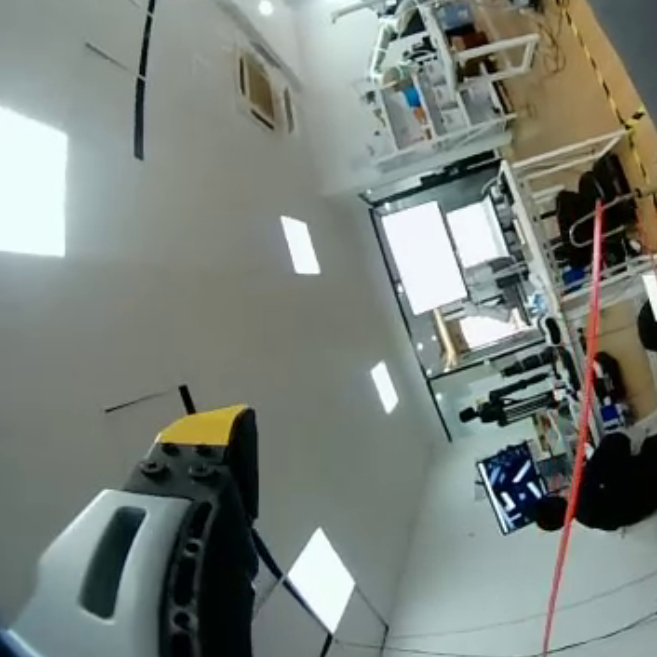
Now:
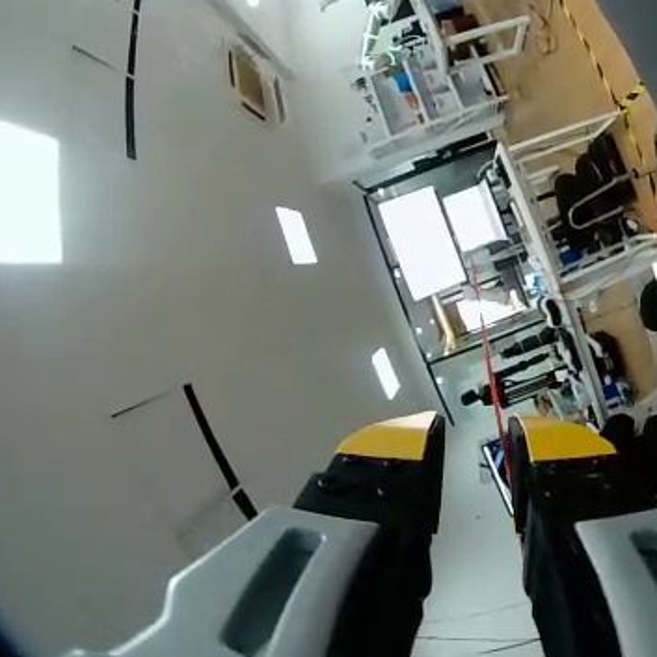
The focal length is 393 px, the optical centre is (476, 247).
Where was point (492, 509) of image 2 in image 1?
[485, 526]
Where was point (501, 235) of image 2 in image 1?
[504, 252]
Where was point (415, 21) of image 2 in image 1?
[426, 36]
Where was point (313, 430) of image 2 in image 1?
[308, 440]
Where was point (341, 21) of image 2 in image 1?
[352, 34]
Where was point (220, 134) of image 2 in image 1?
[228, 141]
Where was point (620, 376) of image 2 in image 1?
[620, 398]
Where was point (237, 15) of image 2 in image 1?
[250, 24]
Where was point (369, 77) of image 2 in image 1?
[379, 90]
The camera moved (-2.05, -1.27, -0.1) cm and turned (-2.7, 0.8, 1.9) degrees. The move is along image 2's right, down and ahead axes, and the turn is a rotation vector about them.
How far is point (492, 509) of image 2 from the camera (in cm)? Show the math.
Match in image 1: (485, 526)
Lens distortion: too large to triangulate
Depth by eye ~ 341.0 cm
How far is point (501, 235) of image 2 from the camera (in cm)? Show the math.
Match in image 1: (504, 252)
Lens distortion: small
Corrected for the turn = (504, 252) rotated by (2.7, -0.8, -1.9) degrees = (498, 233)
Disparity in x = 498 - 501 = -3 px, too small to triangulate
Depth by eye ~ 226.3 cm
